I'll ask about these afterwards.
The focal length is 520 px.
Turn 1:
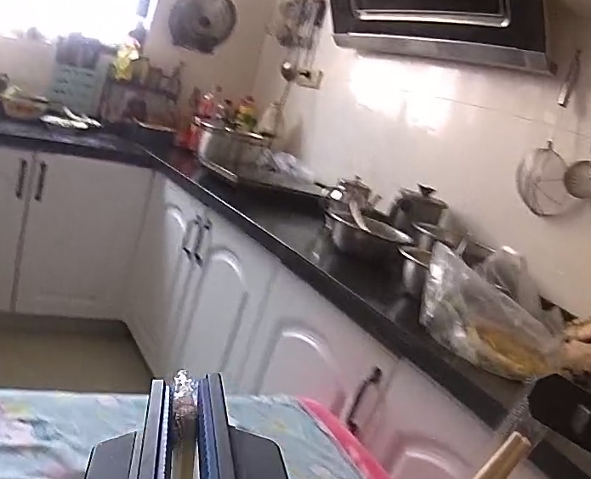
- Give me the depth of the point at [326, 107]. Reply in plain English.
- Roughly 2.0m.
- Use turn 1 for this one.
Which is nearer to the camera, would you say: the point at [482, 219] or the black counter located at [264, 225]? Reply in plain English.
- The black counter located at [264, 225].
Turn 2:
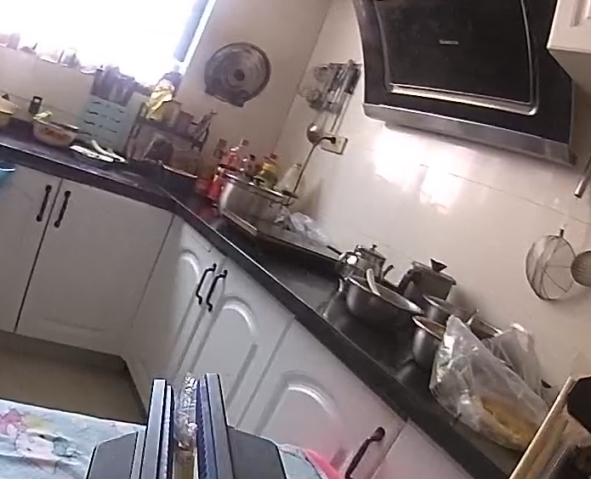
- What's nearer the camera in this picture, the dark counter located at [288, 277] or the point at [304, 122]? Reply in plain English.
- Closer: the dark counter located at [288, 277]
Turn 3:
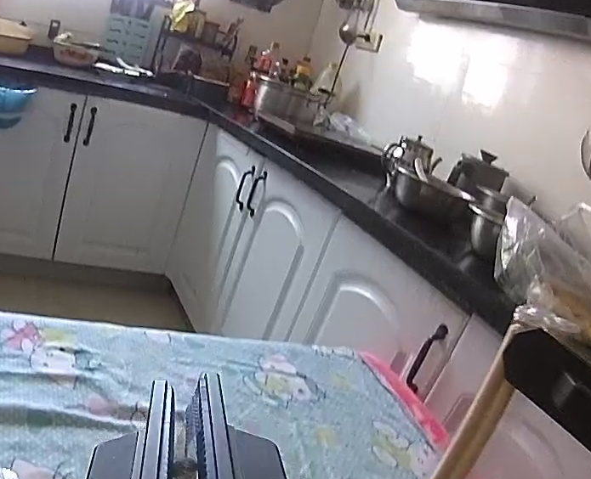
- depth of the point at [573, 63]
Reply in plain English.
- Estimated at 1.2m.
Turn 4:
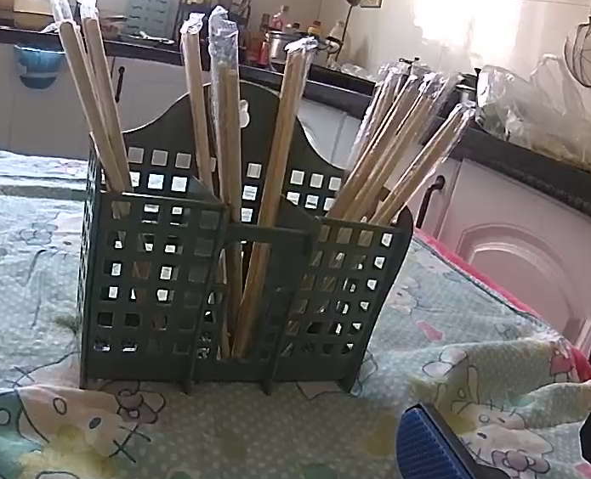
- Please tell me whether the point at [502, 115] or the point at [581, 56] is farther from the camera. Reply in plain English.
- The point at [581, 56], by depth.
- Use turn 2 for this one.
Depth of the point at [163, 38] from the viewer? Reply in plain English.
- About 2.2m from the camera.
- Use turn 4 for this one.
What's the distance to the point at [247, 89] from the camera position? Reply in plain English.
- About 0.3m from the camera.
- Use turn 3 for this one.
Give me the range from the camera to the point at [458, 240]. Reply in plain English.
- 0.9m or so.
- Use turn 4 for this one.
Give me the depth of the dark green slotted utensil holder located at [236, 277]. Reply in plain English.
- 0.3m, roughly.
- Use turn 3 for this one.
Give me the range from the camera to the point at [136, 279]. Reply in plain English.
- It's roughly 1.9m from the lens.
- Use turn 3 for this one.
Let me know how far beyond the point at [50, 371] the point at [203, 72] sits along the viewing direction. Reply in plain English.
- Approximately 1.6m.
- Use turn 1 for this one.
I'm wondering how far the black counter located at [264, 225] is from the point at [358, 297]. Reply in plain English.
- Best guess: 0.4m.
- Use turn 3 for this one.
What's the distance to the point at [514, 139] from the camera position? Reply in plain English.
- The camera is 1.3m from the point at [514, 139].
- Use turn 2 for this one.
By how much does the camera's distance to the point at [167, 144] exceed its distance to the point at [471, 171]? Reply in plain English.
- Something like 0.6m.
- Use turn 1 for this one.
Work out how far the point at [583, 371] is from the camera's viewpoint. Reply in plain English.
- Somewhere near 0.7m.
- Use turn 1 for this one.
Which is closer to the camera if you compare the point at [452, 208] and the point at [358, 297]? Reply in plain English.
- The closer one is the point at [358, 297].
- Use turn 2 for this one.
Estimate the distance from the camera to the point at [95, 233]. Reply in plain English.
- It's about 1.7m away.
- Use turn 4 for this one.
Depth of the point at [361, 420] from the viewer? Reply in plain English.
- That's 0.3m.
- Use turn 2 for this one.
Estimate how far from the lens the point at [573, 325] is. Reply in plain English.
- 1.1m.
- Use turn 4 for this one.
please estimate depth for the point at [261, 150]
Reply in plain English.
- Roughly 0.3m.
